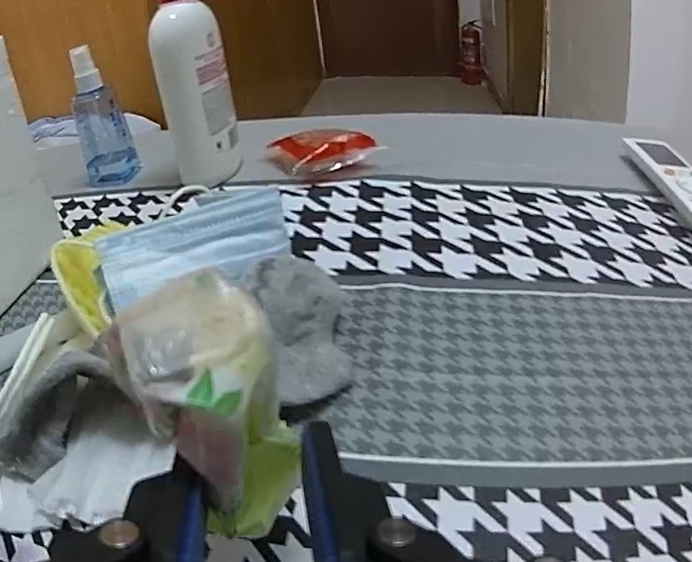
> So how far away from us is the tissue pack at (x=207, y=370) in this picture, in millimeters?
about 79 mm
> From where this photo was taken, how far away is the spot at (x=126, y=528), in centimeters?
about 7.1 cm
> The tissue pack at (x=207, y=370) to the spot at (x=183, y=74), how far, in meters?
about 0.308 m
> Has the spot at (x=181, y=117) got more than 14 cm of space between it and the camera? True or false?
true
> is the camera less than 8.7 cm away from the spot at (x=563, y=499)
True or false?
false
